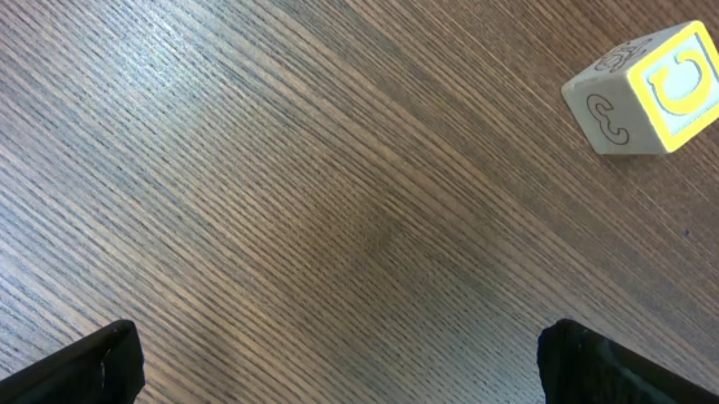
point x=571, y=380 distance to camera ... 88mm
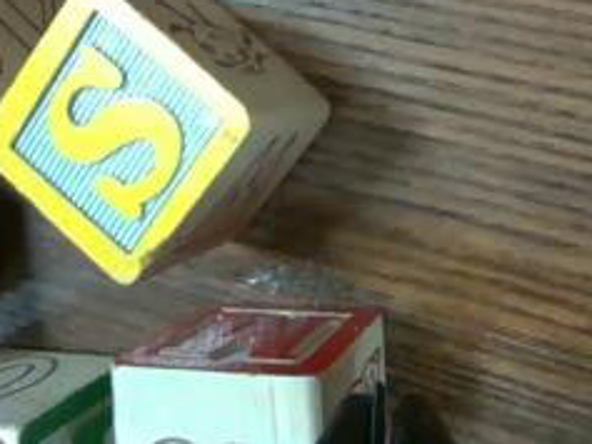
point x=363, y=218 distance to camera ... 128mm
